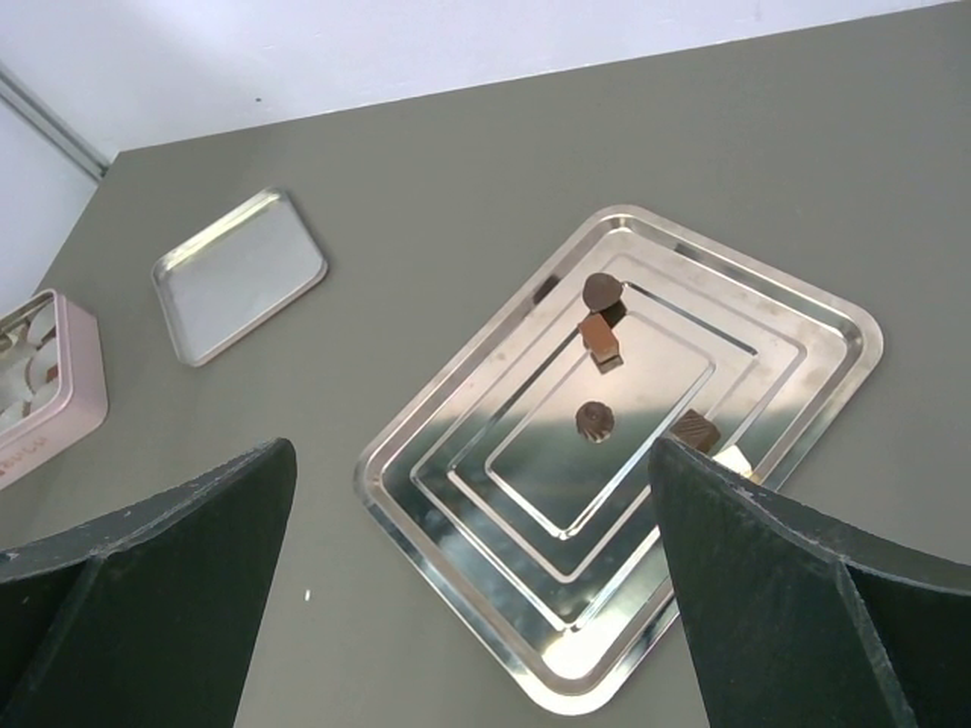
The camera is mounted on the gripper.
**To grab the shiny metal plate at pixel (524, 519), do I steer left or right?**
Easy: right.

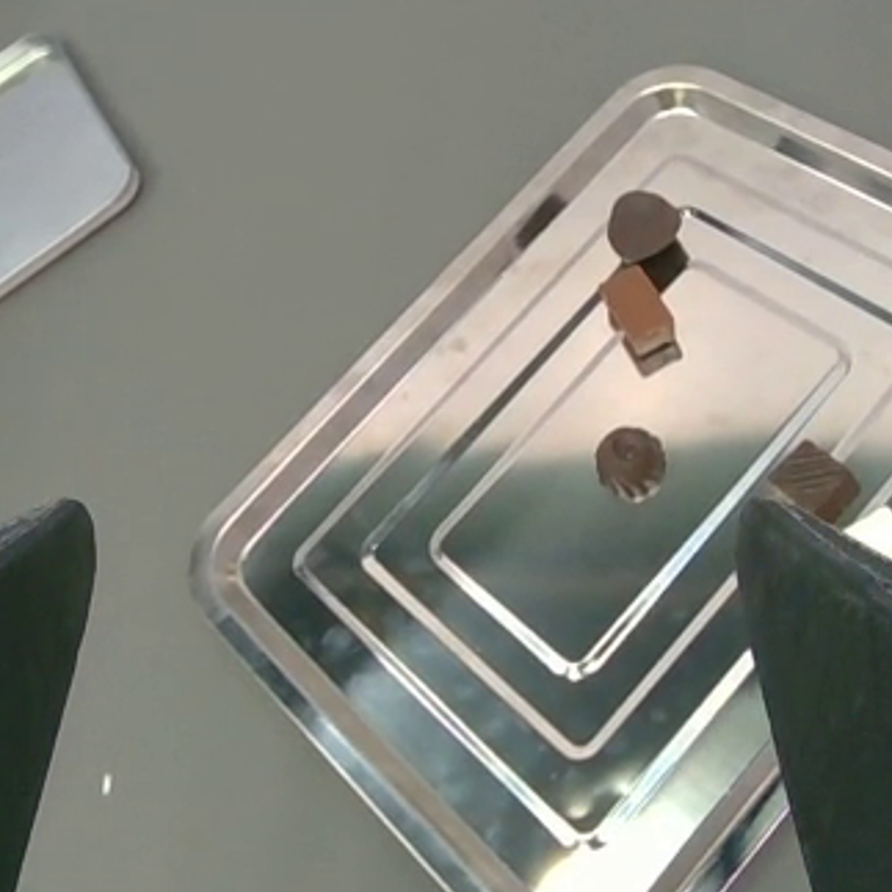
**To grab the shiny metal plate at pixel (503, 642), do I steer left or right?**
Easy: right.

